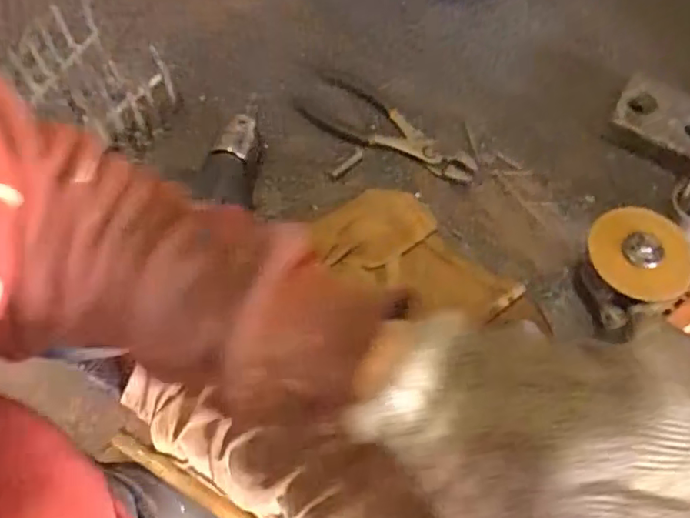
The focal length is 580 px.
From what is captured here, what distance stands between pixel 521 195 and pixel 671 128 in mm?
158

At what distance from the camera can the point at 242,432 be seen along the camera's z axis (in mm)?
448

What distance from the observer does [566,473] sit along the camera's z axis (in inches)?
6.82

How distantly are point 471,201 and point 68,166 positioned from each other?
1.270 ft

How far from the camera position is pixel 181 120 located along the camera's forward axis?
0.580 meters

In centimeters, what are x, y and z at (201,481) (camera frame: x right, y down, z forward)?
(-12.5, 19.3, 50.0)

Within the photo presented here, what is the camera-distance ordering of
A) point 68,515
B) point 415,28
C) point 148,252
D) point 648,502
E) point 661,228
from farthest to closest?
1. point 415,28
2. point 661,228
3. point 68,515
4. point 148,252
5. point 648,502

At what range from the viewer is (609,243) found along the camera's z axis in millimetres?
440

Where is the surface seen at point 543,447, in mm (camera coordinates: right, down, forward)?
(61, 58, 176)

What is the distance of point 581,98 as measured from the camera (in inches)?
25.56

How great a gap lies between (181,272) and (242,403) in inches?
2.50

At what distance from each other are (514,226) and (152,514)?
0.423 m

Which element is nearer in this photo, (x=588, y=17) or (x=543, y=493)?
(x=543, y=493)

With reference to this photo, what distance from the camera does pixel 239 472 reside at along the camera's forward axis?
43.6cm

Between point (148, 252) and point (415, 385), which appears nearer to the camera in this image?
point (415, 385)

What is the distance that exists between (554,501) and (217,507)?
1.266 ft

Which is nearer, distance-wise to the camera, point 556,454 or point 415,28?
point 556,454

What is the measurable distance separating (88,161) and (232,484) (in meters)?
0.278

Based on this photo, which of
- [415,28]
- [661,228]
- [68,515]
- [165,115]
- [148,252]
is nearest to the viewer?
[148,252]

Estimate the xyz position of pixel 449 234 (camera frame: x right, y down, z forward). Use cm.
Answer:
(9.8, -2.3, 54.1)

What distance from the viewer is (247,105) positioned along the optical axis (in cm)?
58.0

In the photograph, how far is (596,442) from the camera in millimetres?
173

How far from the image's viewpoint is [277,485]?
1.392 feet
